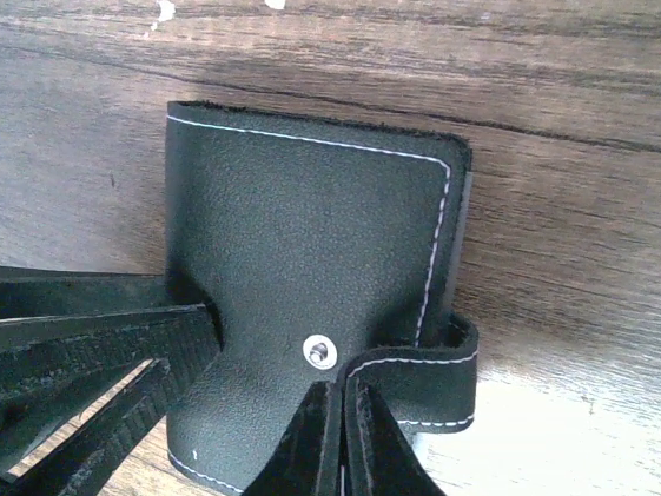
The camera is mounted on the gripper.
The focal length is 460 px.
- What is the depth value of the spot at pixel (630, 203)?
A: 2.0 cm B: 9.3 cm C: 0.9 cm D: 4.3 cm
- B: 9.3 cm
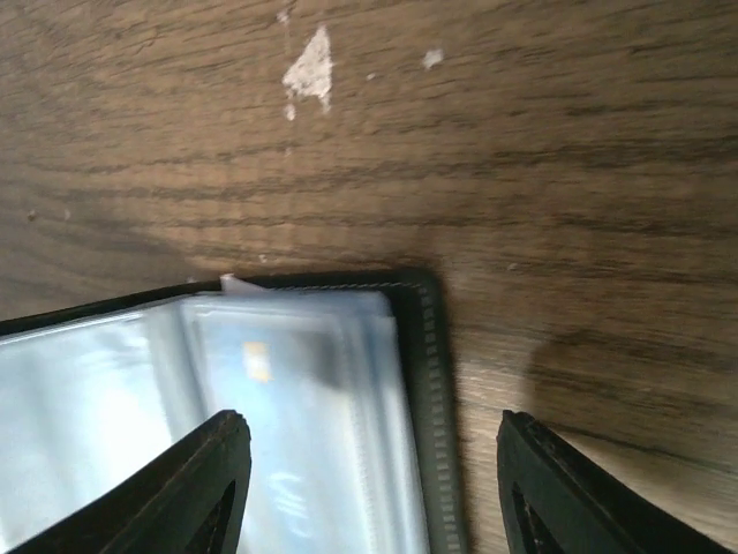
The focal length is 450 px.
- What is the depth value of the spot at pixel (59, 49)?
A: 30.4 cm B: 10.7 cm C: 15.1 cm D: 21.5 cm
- C: 15.1 cm
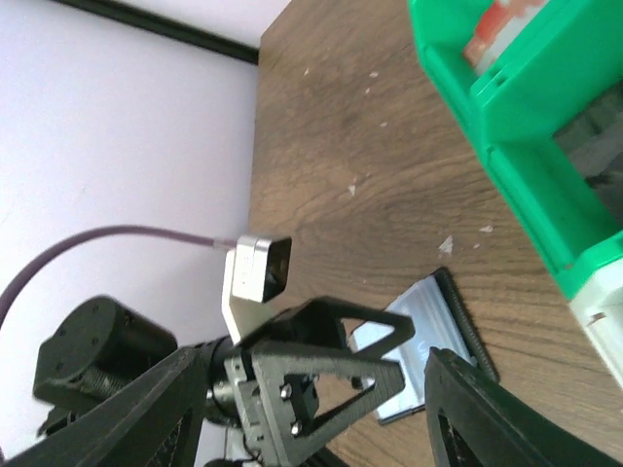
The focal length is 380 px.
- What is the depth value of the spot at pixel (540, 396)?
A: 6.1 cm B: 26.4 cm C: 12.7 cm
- B: 26.4 cm
